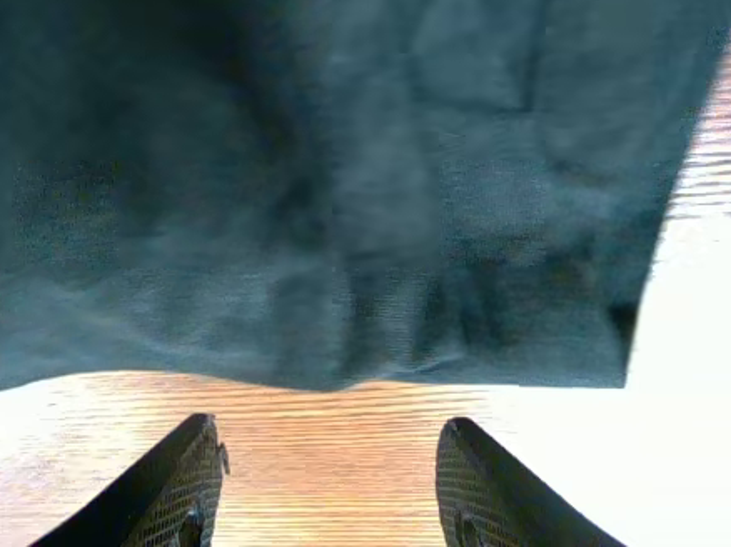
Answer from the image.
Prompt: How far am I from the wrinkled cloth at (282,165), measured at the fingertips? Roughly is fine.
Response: 7 cm

